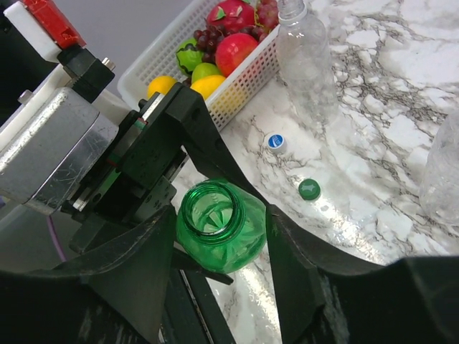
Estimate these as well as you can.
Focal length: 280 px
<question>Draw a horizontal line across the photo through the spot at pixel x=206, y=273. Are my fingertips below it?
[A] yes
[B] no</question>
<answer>B</answer>
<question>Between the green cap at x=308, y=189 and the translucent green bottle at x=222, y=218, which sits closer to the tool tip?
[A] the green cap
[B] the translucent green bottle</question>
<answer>B</answer>
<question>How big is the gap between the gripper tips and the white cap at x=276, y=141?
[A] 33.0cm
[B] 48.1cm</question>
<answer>A</answer>
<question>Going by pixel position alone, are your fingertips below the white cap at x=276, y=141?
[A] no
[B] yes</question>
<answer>B</answer>
